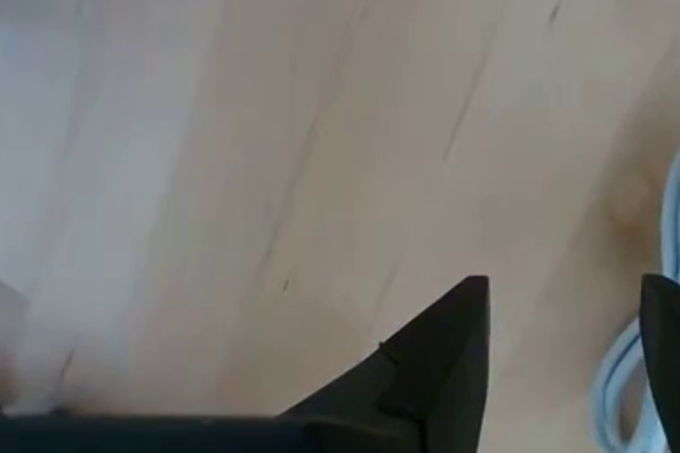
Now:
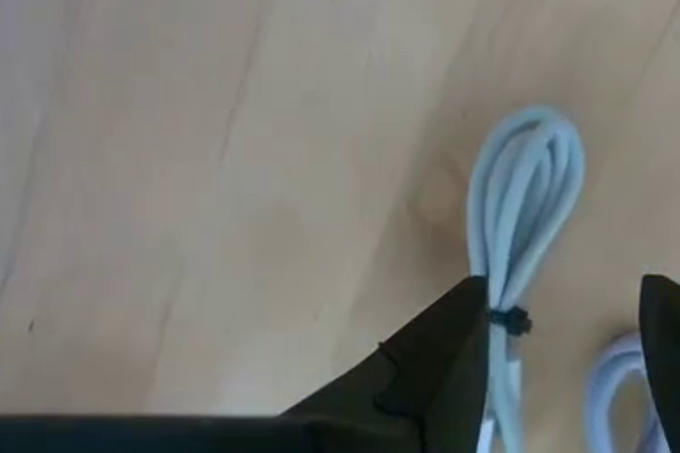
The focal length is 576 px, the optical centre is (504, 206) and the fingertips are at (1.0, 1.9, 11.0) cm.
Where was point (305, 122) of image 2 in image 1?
[517, 130]
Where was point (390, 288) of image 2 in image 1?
[579, 277]
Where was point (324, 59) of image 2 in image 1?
[539, 75]
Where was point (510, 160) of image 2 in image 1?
out of view
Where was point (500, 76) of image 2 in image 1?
out of view
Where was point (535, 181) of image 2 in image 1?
out of view
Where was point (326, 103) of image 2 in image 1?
[537, 113]
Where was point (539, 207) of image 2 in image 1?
out of view
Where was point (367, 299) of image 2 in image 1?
[558, 283]
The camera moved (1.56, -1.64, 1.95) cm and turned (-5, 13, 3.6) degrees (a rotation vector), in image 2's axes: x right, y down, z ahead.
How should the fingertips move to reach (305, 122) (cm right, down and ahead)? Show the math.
In image 1: (517, 130)
Lens distortion: small
Without the rotation = (517, 130) rotated by (5, -13, -3.6) degrees = (377, 79)
Shift in x = 377 - 305 = 72 px
Pixels from centre = 377 - 504 = -127 px
Depth = (focal length · move right - pixels from centre · move ahead) / shift = (576 · 1.56 - (-127) · 1.95) / 72 = (898.56 - (-247.65)) / 72 = 1146.21 / 72 = 15.9 cm
Right of the camera = (x - centre x) · depth / focal length = (305 - 504) · 15.9 / 576 = -5.5 cm
Down from the camera = (y - centre y) · depth / focal length = (122 - 206) · 15.9 / 576 = -2.3 cm
Offset = (right, down, depth) - fingertips = (-5.5, -2.3, 15.9) - (1.0, 1.9, 11.0) = (-6.5, -4.2, 4.9) cm
Is that point where the fingertips would close? no
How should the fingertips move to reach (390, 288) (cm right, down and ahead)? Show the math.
In image 1: (579, 277)
Lens distortion: small
Without the rotation = (579, 277) rotated by (5, -13, -3.6) degrees = (450, 225)
Shift in y = 225 - 288 = -63 px
Pixels from centre = 225 - 206 = 19 px
Depth = (focal length · move down - pixels from centre · move ahead) / shift = (576 · (-1.64) - 19 · 1.95) / (-63) = (-944.64 - 37.05) / (-63) = -981.69 / (-63) = 15.6 cm
Right of the camera = (x - centre x) · depth / focal length = (390 - 504) · 15.6 / 576 = -3.1 cm
Down from the camera = (y - centre y) · depth / focal length = (288 - 206) · 15.6 / 576 = 2.2 cm
Offset = (right, down, depth) - fingertips = (-3.1, 2.2, 15.6) - (1.0, 1.9, 11.0) = (-4.1, 0.3, 4.6) cm
Is that point where the fingertips would close? no
